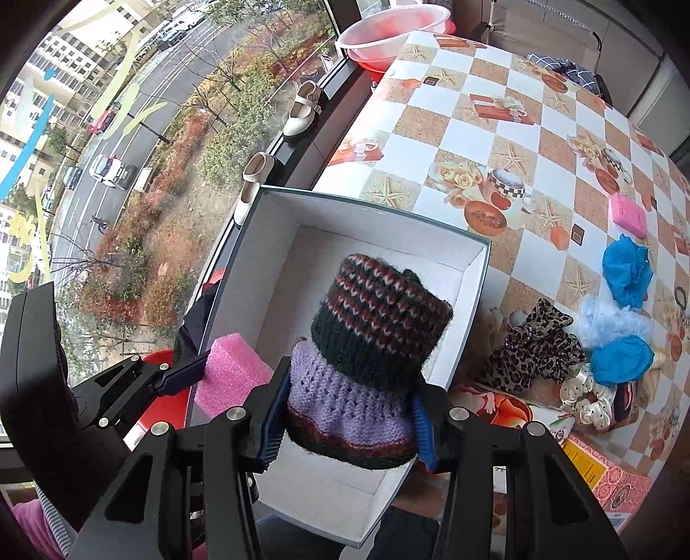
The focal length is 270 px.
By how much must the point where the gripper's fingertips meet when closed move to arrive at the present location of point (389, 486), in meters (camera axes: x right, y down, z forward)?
(0.036, 0.133, 0.059)

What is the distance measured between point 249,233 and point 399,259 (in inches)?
6.13

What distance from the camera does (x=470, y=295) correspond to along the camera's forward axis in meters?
0.20

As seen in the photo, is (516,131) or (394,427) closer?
(394,427)

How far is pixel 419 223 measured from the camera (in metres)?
0.19

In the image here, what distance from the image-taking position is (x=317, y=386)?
0.281ft

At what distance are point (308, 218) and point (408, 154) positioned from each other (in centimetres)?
15.3

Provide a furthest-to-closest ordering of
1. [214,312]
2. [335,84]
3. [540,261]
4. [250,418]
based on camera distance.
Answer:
1. [335,84]
2. [540,261]
3. [214,312]
4. [250,418]

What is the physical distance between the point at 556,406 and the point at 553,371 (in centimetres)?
7.6

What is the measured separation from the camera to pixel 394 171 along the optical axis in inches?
11.74

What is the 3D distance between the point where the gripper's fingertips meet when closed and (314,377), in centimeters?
4.5

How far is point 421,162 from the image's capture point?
0.29 meters

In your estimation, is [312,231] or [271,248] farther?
[312,231]

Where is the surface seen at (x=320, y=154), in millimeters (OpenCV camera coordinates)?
(-105, -533, 903)

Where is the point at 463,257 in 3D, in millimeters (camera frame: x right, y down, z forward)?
(105, -34, 225)

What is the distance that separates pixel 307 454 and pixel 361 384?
25.6cm

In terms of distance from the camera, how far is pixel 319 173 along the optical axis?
0.96 metres

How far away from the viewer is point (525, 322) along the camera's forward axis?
240 mm

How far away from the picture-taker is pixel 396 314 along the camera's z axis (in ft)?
0.26

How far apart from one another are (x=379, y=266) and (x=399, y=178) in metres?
0.26

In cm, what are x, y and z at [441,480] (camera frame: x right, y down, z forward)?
(10.7, 21.2, 23.6)

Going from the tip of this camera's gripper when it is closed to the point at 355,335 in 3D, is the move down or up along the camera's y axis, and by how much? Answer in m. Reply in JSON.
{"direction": "up", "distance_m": 0.024}

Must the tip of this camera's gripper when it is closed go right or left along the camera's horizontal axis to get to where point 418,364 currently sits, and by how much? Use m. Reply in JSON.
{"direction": "right", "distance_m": 0.022}

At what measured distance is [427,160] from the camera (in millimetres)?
291

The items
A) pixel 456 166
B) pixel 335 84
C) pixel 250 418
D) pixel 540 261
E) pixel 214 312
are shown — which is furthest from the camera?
pixel 335 84

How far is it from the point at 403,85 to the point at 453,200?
0.717 feet

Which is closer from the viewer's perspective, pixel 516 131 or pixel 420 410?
pixel 420 410
